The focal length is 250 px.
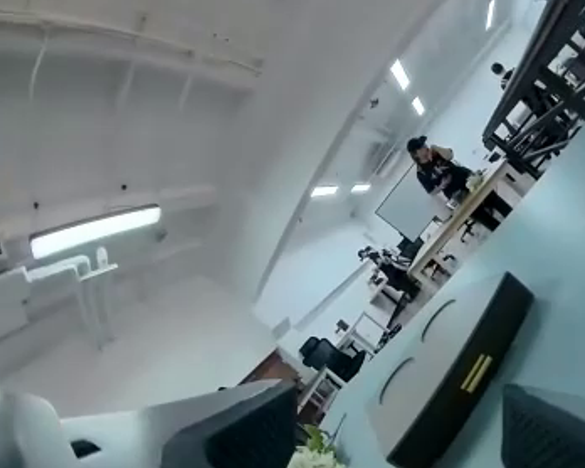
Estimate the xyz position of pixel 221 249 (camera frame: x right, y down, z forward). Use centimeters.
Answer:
(-106.6, 22.4, 399.3)

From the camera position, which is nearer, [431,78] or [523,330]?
[523,330]

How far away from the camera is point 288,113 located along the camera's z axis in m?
2.836

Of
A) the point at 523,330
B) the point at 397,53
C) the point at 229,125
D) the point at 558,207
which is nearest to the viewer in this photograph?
the point at 523,330

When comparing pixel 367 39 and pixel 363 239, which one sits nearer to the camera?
pixel 367 39

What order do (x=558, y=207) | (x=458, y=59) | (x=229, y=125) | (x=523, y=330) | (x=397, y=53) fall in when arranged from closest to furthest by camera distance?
1. (x=523, y=330)
2. (x=558, y=207)
3. (x=397, y=53)
4. (x=229, y=125)
5. (x=458, y=59)

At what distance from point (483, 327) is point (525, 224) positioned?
0.303 meters

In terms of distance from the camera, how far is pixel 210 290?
4.070 metres

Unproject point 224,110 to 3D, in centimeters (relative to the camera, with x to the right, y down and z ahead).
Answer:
(-86.5, -144.8, 309.3)

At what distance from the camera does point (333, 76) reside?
245.4 cm

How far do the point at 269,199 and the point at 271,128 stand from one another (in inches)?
32.31

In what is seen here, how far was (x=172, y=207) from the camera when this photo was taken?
10.700ft

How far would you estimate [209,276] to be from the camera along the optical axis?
4.258m

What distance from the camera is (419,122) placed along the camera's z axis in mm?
5053

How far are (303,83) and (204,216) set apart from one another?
90.86 inches

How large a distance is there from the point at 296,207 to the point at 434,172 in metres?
1.593

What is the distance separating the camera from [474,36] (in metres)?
3.818

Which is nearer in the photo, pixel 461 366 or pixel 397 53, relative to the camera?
pixel 461 366

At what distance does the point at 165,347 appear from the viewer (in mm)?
3139

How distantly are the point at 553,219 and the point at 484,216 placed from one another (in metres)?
2.364

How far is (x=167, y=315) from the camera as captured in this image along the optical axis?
3474 mm

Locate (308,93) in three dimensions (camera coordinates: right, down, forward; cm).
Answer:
(9.2, -149.0, 264.8)

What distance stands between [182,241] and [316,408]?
2.981m
